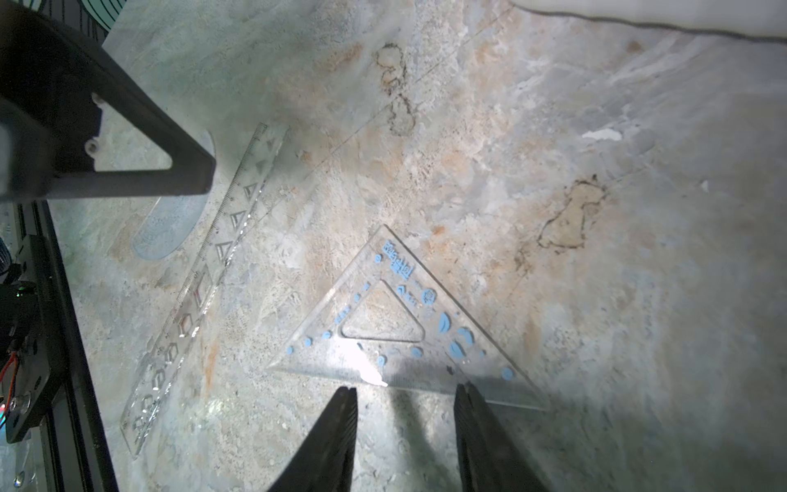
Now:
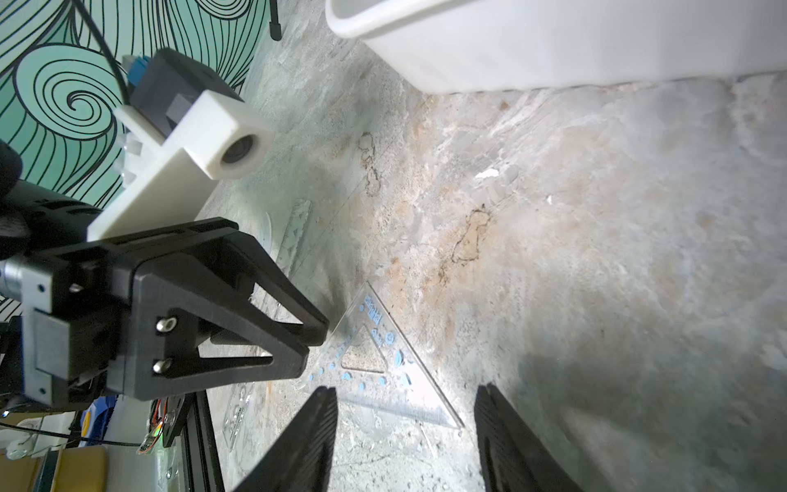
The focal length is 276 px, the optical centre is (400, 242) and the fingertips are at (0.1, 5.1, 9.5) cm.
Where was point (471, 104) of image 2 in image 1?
[578, 35]
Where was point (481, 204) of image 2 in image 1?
[590, 174]
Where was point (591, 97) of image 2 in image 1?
[779, 59]
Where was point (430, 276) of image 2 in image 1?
[500, 260]
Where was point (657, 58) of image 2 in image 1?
out of view
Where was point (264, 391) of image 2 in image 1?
[198, 381]
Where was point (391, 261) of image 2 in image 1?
[432, 230]
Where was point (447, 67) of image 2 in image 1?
out of view
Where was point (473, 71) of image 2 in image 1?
out of view
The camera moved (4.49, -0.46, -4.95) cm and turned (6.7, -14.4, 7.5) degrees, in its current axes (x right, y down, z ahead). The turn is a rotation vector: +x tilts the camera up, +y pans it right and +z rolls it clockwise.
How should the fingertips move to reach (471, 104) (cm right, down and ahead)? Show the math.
Match in image 1: (578, 35)
Lens distortion: small
Corrected for the turn = (578, 35) rotated by (-6.7, 14.4, -7.5) degrees = (640, 19)
Parallax in x = 640 − 471 = 169 px
Pixels from centre = 640 − 400 = 240 px
Depth = (focal length × move right − pixels from centre × move ahead) / parallax = (276 × 4.49 − 240 × (-4.95)) / 169 = (1239.24 − (-1188)) / 169 = 2427.24 / 169 = 14.4 cm
Right of the camera ≈ 3.7 cm
Down from the camera ≈ -6.7 cm
From the fingertips = (right, down, depth) − fingertips = (3.7, -6.7, 14.4) − (0.1, 5.1, 9.5) = (3.6, -11.8, 4.9) cm
Between the fingers? no
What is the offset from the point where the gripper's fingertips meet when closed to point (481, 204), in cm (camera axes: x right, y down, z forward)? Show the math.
Match in image 1: (590, 174)
Lens distortion: small
Corrected for the turn = (590, 174) rotated by (-6.7, 14.4, -7.5) degrees = (696, 161)
Parallax in x = 696 − 481 = 215 px
Pixels from centre = 696 − 400 = 296 px
Depth = (focal length × move right − pixels from centre × move ahead) / parallax = (276 × 4.49 − 296 × (-4.95)) / 215 = (1239.24 − (-1465.2)) / 215 = 2704.44 / 215 = 12.6 cm
Right of the camera = (x − centre x) × depth / focal length = (481 − 400) × 12.6 / 276 = 3.7 cm
Down from the camera = (y − centre y) × depth / focal length = (204 − 242) × 12.6 / 276 = -1.7 cm
From the fingertips = (right, down, depth) − fingertips = (3.7, -1.7, 12.6) − (0.1, 5.1, 9.5) = (3.6, -6.8, 3.1) cm
Between the fingers? no
